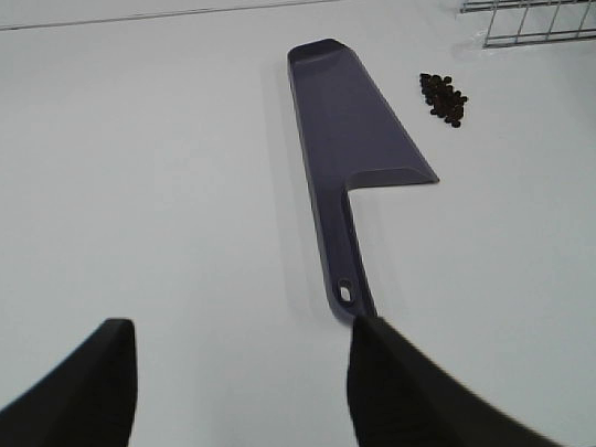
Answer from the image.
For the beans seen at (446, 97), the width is four centimetres.
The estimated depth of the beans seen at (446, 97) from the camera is fifty-four centimetres.
